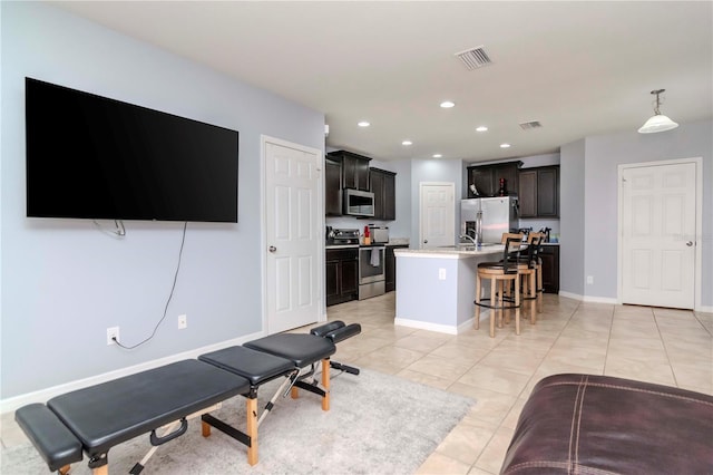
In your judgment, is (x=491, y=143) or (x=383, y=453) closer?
(x=383, y=453)

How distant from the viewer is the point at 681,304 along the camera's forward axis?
16.8 feet

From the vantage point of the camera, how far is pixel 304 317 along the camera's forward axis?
4.25m

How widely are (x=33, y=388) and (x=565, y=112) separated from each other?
5.65 m

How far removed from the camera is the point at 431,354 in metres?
3.30

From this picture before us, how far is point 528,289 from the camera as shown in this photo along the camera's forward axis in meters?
5.06

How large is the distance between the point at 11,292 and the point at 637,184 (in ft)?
23.2

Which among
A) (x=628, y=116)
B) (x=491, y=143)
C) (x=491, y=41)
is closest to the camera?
(x=491, y=41)

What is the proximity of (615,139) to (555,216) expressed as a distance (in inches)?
63.7

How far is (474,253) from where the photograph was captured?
12.9ft

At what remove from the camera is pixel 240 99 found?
139 inches

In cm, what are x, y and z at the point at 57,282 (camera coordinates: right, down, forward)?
(-197, 30, 241)

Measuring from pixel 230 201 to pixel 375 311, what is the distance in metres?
2.62

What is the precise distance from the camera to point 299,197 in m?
4.18

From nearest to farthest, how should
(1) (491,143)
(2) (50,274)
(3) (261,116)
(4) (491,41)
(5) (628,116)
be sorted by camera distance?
1. (2) (50,274)
2. (4) (491,41)
3. (3) (261,116)
4. (5) (628,116)
5. (1) (491,143)

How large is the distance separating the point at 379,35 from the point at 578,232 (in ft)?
16.0

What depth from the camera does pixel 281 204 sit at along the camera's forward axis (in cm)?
396

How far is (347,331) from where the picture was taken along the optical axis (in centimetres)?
249

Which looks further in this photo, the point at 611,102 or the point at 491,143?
the point at 491,143

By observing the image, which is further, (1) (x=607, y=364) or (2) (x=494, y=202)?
(2) (x=494, y=202)

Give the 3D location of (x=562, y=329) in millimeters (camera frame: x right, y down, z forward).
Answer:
(2301, 1029, 4090)

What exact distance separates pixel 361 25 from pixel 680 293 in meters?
5.65

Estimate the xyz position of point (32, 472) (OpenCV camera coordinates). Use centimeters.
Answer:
(-151, 109, 170)
